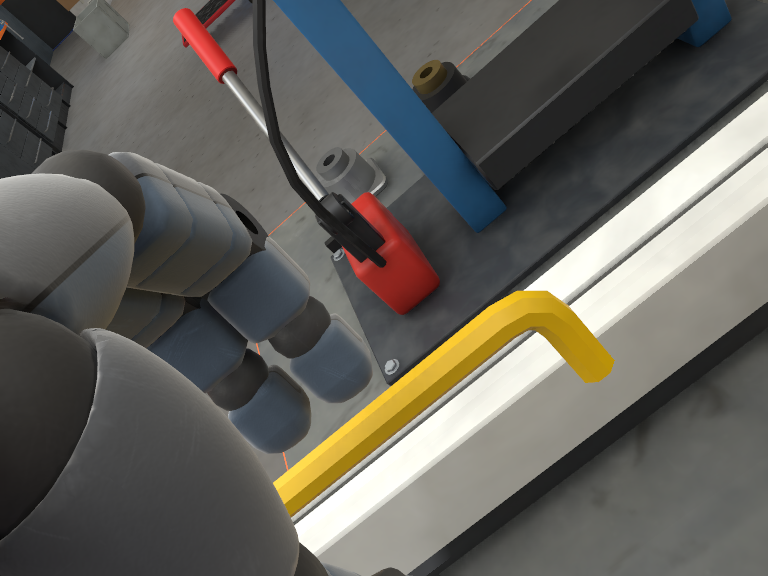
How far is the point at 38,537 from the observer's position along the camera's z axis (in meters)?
0.065

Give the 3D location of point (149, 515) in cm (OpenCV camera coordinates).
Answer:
(-2.2, 2.2, 6.9)

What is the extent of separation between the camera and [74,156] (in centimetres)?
11.0

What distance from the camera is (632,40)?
2.594ft

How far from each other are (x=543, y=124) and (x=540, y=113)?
0.048 ft

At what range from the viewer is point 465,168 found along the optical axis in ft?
2.819

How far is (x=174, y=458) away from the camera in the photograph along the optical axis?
7.2 centimetres

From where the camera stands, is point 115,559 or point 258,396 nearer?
point 115,559

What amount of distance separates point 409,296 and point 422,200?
198mm

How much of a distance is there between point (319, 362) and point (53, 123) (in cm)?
752.5

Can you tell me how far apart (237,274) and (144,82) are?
262.23 inches

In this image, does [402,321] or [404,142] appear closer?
[404,142]

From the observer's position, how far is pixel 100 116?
6.524 m

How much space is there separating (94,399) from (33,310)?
0.016m

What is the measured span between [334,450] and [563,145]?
2.547 feet

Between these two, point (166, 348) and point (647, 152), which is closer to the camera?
point (166, 348)

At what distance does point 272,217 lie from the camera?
3.343 m

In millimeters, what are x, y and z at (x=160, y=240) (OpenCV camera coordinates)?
(-37, -8, 119)

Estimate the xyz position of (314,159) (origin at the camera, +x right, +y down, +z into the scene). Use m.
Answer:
(-0.327, -0.605, 3.416)

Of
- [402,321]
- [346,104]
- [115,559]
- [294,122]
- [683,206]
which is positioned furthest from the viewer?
[294,122]

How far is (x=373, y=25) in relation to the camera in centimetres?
389.0

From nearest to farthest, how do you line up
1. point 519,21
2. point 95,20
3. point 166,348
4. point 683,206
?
point 166,348 < point 683,206 < point 519,21 < point 95,20

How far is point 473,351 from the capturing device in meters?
0.205
